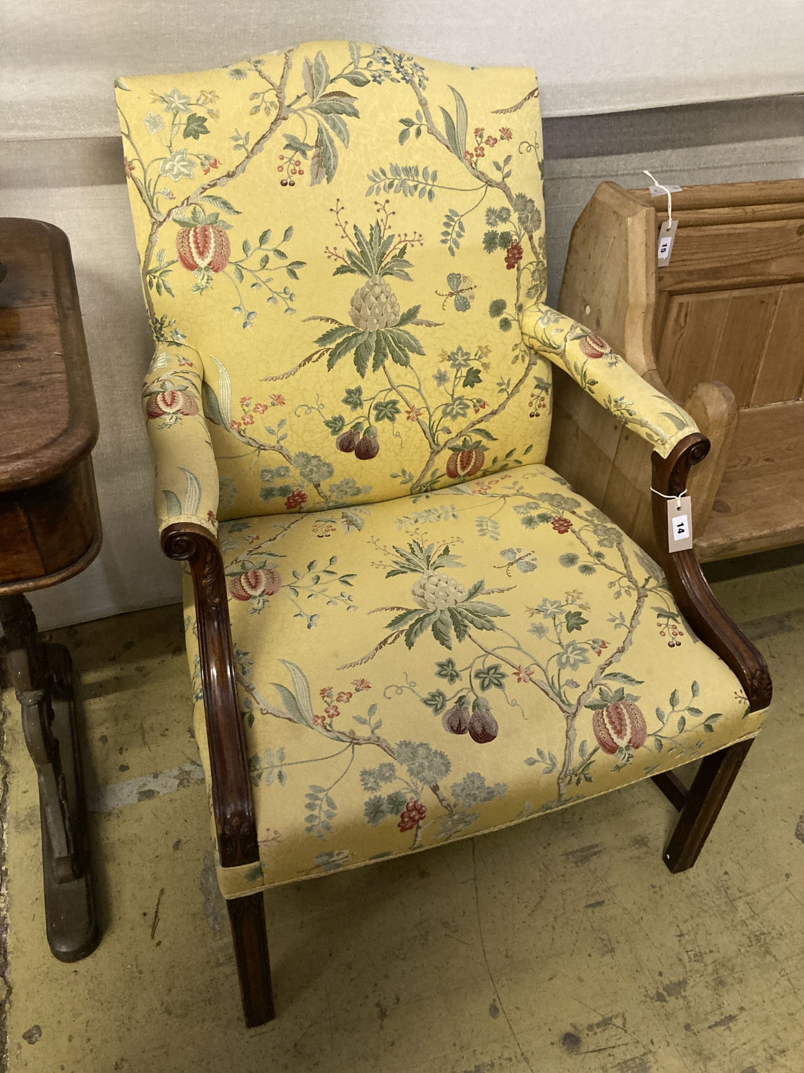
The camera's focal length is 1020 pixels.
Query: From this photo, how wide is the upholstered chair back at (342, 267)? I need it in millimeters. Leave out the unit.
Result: 593
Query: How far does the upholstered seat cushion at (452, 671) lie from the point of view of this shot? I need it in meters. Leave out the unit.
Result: 1.158
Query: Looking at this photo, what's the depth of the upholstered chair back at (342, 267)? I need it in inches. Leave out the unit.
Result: 51.5
